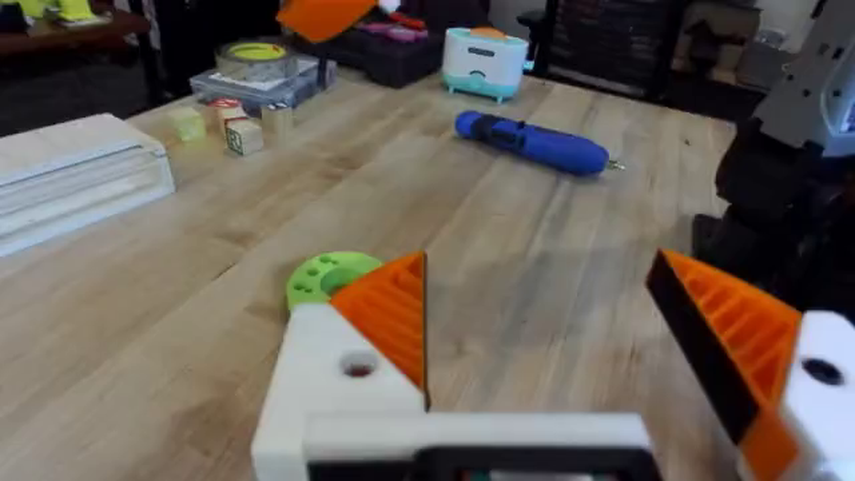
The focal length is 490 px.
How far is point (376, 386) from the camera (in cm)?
12.3
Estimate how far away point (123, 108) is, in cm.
255.1
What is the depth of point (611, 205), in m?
0.57
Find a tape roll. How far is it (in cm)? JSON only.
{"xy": [250, 60], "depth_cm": 67.6}
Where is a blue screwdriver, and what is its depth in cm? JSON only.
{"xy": [556, 148], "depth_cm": 60.9}
